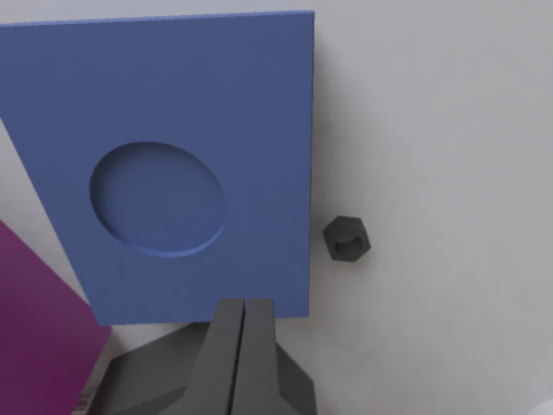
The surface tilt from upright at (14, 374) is 0 degrees.
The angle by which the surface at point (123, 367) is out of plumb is 0 degrees.
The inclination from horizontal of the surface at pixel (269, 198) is 0 degrees.
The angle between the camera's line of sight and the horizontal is 59 degrees.
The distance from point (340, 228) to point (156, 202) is 0.078 m.
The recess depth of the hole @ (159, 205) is 0.003 m.
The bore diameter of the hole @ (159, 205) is 0.047 m.
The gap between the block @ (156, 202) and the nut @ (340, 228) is 0.009 m.
